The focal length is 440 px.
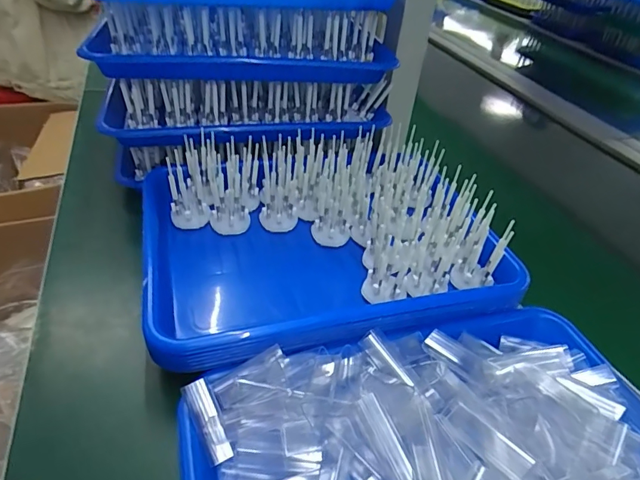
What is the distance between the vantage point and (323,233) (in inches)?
17.53

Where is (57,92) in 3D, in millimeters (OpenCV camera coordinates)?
(-722, -407, 1223)

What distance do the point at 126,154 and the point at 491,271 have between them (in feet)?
1.37

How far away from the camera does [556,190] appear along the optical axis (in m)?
2.39

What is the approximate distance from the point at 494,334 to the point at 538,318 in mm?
45

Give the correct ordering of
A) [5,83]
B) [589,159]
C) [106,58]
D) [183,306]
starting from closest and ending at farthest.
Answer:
[183,306] < [106,58] < [5,83] < [589,159]

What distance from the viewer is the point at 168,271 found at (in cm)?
40.6

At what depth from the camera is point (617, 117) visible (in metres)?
1.20

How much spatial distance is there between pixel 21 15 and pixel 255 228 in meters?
1.03

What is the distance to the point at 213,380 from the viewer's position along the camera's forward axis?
321mm

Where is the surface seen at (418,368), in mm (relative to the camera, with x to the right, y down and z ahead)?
(77, 100, 347)

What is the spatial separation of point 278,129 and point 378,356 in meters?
0.27

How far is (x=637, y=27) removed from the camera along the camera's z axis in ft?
3.72

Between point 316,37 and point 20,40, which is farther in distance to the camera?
point 20,40

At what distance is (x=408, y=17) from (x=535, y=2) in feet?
3.86

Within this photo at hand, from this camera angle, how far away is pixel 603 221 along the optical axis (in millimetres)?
2226

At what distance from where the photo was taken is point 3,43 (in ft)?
3.76

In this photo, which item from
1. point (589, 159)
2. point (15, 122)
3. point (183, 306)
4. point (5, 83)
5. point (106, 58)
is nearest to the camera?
point (183, 306)

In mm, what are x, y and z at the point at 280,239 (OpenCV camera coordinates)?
(-41, -1, 454)

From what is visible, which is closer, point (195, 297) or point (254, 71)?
point (195, 297)

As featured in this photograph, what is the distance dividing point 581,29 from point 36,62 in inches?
58.87

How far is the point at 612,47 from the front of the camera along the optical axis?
47.66 inches

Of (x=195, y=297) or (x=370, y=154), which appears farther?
(x=370, y=154)
